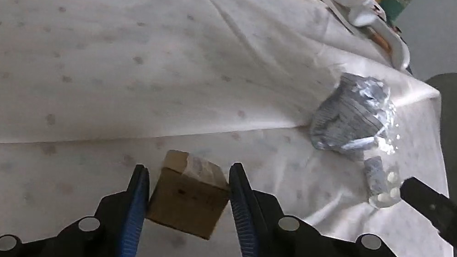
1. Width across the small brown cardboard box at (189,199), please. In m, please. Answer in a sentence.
The small brown cardboard box at (189,199) is roughly 0.030 m across.
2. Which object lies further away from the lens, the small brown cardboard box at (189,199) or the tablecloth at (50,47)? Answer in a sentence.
Comparing the small brown cardboard box at (189,199) with the tablecloth at (50,47), the object at greater depth is the tablecloth.
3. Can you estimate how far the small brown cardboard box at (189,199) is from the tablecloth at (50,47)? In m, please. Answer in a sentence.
The tablecloth at (50,47) and the small brown cardboard box at (189,199) are 0.153 m apart.
